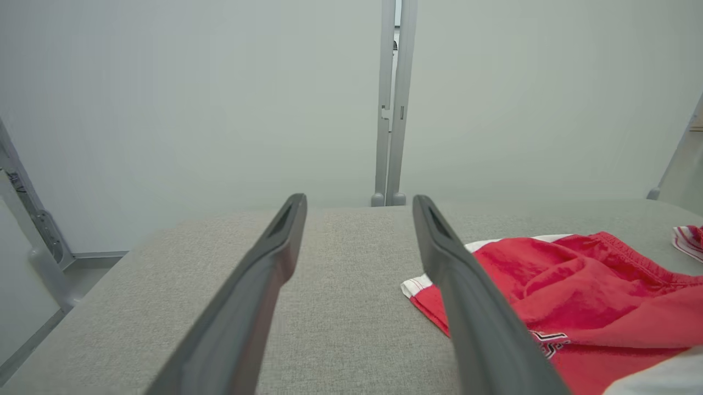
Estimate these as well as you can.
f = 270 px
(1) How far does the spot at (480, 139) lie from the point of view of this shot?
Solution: The camera is 30.4 inches from the spot at (480, 139).
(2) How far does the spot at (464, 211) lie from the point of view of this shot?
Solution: The camera is 19.1 inches from the spot at (464, 211).
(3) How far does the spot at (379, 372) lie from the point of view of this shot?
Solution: The camera is 9.2 inches from the spot at (379, 372).
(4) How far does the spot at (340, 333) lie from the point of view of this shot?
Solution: The camera is 10.5 inches from the spot at (340, 333).
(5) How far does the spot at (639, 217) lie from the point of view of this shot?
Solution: The camera is 18.4 inches from the spot at (639, 217).
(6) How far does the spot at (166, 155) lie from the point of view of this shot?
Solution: The camera is 28.5 inches from the spot at (166, 155).
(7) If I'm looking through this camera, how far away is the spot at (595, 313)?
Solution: 9.2 inches.
